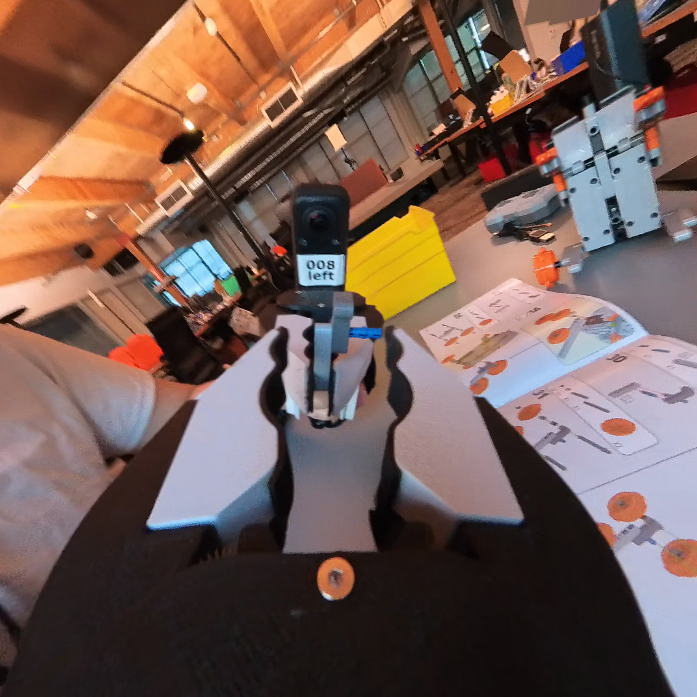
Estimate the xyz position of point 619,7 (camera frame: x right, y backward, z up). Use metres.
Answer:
(0.335, -0.418, 0.423)

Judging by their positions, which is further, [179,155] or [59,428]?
[179,155]

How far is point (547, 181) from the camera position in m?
0.503

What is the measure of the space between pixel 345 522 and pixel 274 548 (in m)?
0.199

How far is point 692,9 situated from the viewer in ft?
4.391

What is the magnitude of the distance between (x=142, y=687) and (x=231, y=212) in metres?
2.757

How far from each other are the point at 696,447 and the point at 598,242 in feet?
0.767

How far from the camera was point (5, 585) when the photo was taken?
0.225 metres

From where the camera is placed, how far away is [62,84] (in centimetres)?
233.8

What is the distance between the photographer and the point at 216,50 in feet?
13.700

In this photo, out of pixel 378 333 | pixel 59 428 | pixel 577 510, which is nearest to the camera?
pixel 577 510

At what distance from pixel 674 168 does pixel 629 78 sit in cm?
16.6

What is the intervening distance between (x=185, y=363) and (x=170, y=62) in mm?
3733

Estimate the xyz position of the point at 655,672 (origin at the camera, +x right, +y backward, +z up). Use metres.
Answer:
(0.042, -0.044, -0.045)

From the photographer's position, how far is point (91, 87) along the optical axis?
238.8 cm

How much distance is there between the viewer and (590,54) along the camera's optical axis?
0.459 metres

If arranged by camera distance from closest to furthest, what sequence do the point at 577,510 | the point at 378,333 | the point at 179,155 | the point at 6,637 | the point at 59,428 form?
the point at 577,510, the point at 378,333, the point at 6,637, the point at 59,428, the point at 179,155

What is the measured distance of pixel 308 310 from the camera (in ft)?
0.795

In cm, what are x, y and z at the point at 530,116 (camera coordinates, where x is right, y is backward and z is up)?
(148.0, -270.6, 190.1)

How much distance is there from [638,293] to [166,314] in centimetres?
267.7

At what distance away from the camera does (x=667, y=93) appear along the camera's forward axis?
2.198 m

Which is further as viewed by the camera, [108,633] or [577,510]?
[577,510]
